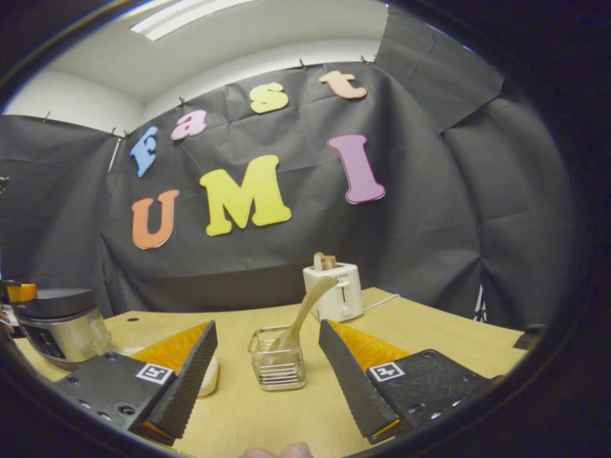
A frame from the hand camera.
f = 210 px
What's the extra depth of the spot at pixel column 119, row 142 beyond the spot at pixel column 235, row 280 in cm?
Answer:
approx. 22.9 cm
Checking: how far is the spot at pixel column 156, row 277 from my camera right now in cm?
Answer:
approx. 78.5 cm
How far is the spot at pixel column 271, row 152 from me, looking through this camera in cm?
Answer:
approx. 83.6 cm
